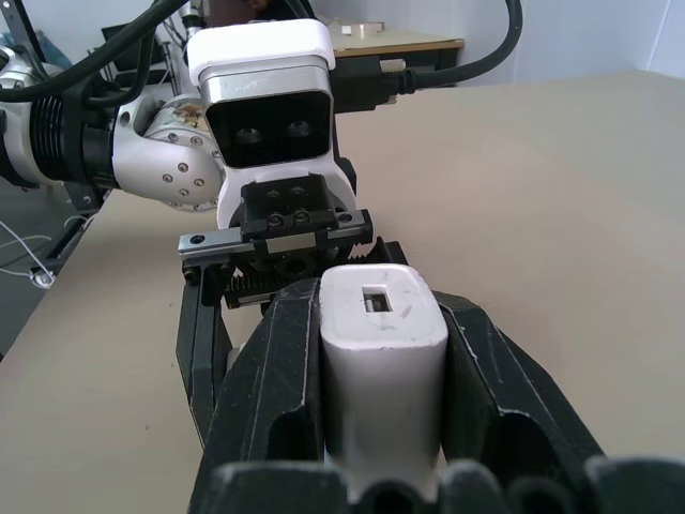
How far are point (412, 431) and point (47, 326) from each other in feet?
0.795

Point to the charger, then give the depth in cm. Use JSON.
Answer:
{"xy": [381, 376], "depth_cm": 6.9}

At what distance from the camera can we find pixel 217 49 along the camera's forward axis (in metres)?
0.131

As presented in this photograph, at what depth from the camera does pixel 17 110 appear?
22.3 cm

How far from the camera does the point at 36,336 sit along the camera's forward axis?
233 mm

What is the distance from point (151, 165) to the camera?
0.239 metres

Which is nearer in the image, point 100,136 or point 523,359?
point 523,359

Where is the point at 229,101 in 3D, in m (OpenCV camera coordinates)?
(-0.034, -0.049, 0.135)

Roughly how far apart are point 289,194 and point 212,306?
54mm

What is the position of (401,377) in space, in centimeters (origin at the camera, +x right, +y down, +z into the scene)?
(1.1, 2.0, 7.0)

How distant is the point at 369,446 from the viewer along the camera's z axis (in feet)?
0.254

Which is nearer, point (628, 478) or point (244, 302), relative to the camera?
point (628, 478)

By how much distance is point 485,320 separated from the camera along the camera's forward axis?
0.074 meters

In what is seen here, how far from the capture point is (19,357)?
0.218 m

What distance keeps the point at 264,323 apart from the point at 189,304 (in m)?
0.082

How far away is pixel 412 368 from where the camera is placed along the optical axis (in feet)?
0.227

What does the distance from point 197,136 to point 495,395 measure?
0.735 ft

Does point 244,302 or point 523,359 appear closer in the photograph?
point 523,359
